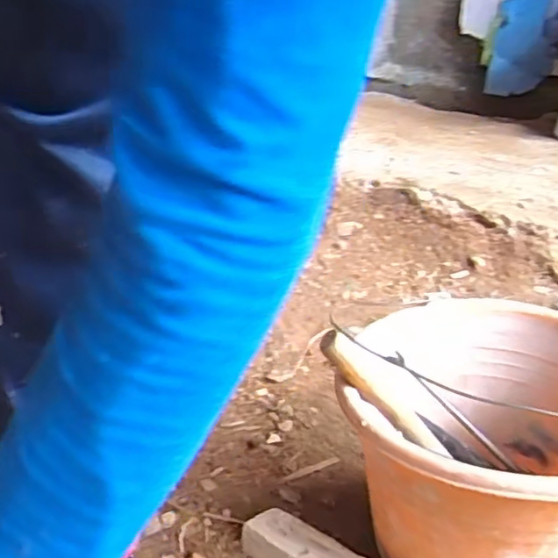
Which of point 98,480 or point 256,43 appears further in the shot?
point 98,480

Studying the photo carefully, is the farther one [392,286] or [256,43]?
[392,286]

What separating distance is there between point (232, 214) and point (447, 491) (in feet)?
1.094

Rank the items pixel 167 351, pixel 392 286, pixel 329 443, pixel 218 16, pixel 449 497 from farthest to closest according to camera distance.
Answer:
pixel 392 286 > pixel 329 443 > pixel 449 497 > pixel 167 351 > pixel 218 16

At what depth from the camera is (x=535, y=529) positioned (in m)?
0.467

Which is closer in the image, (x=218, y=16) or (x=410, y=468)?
(x=218, y=16)

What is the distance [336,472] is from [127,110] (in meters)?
0.575

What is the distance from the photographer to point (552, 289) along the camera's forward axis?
1.093m

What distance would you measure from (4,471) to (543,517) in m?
0.368

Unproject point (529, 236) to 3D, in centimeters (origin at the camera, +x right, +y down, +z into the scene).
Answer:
(44.6, -7.5, 117.4)

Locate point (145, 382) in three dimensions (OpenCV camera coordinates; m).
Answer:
(-0.043, 0.033, 0.217)

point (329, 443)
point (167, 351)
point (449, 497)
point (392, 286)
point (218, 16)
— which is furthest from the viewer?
point (392, 286)

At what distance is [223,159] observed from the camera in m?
0.198

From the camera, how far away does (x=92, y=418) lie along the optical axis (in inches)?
8.77

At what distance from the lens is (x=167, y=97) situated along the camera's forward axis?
7.66 inches

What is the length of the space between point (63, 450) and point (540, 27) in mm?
2844

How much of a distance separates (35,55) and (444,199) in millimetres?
1051

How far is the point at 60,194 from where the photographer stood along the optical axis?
1.095 ft

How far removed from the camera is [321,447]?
0.748 m

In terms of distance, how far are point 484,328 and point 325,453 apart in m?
0.226

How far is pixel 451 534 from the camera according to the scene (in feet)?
1.642

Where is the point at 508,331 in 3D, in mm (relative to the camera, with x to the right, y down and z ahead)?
(229, 52, 655)

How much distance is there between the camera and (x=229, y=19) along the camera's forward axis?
0.178 m
